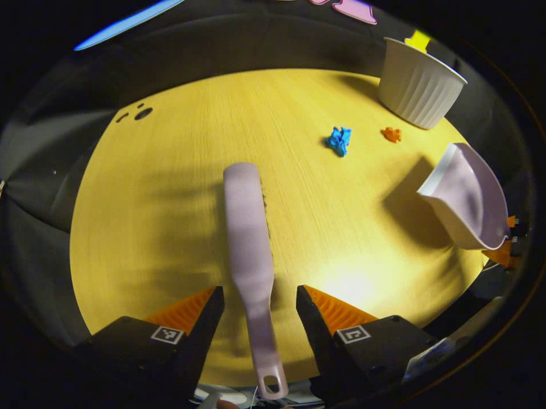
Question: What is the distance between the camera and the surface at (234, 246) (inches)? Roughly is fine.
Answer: 5 in

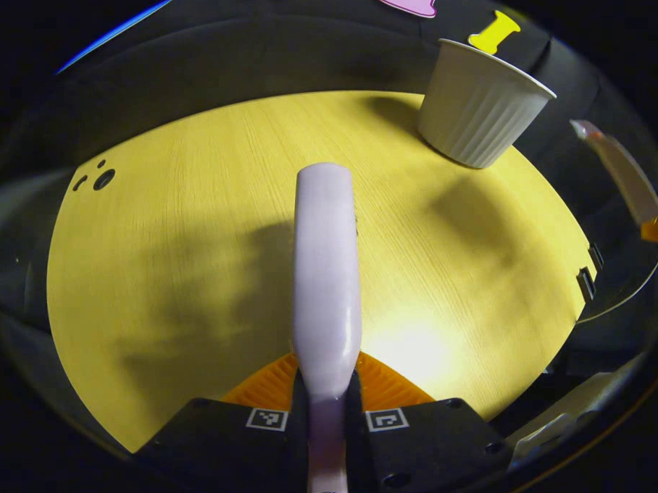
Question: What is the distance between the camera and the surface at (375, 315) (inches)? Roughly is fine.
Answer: 8 in

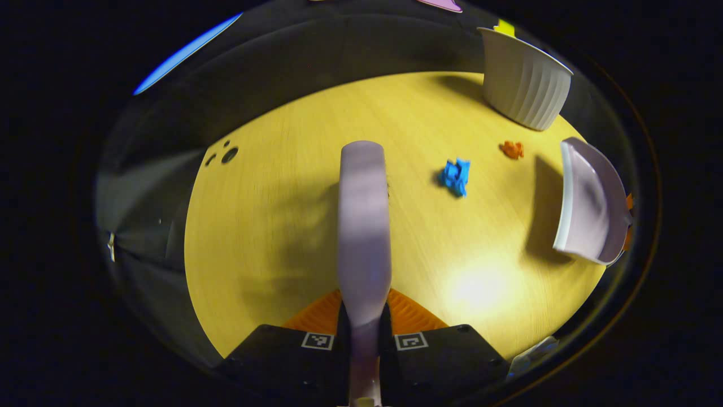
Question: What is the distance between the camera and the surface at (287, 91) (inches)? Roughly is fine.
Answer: 13 in

